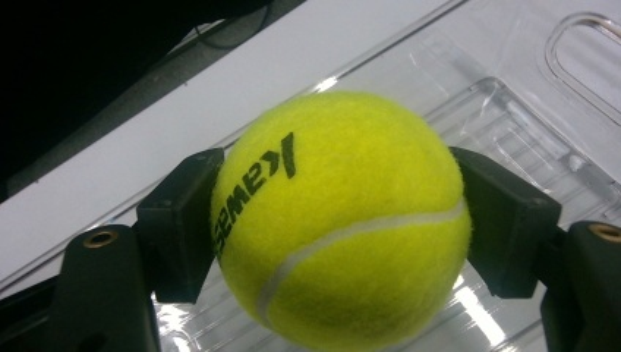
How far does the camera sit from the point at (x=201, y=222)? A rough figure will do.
3 inches
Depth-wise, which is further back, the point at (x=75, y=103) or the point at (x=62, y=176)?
The point at (x=75, y=103)
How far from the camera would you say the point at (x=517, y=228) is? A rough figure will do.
3 inches
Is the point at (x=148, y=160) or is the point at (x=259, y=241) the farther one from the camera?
The point at (x=148, y=160)
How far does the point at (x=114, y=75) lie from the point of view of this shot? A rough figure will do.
41 inches
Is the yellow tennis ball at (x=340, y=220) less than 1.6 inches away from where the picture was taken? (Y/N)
N
